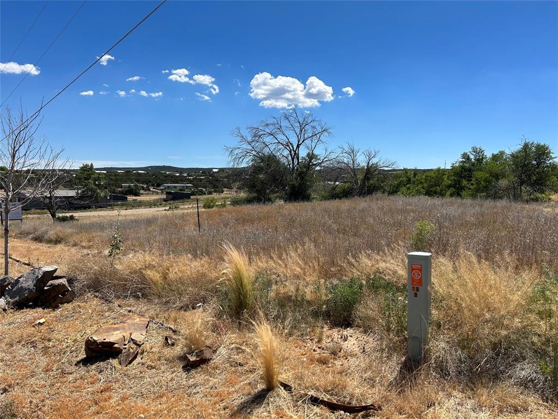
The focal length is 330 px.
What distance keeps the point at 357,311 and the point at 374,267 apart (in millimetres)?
1511

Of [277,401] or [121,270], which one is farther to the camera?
[121,270]

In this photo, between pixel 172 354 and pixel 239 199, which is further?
pixel 239 199

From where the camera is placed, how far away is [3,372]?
11.4 ft

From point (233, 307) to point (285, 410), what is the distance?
2.05 metres

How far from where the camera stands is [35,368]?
140 inches

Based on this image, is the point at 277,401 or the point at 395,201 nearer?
the point at 277,401

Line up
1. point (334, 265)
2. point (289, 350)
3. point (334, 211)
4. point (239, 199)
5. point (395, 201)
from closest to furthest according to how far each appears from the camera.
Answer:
point (289, 350) < point (334, 265) < point (334, 211) < point (395, 201) < point (239, 199)

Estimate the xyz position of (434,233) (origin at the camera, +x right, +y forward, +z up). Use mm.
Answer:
(3460, 7270, -529)

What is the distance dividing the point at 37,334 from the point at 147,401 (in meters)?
2.60

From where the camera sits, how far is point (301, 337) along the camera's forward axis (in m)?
3.94

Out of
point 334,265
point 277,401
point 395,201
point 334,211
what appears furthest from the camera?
point 395,201

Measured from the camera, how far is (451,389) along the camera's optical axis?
2.78 meters

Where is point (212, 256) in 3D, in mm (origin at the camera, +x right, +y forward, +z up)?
(-1444, 7047, -1020)

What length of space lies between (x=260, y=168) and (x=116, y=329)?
27881 millimetres

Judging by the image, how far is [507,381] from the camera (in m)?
2.76

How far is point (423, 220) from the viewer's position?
8.91m

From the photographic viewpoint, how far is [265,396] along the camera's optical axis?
2.83m

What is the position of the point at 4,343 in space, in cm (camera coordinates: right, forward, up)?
(-352, 418, -172)

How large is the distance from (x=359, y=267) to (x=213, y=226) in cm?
872

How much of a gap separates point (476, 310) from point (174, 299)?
170 inches

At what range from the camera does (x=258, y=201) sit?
31.2 meters

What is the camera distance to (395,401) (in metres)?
2.60
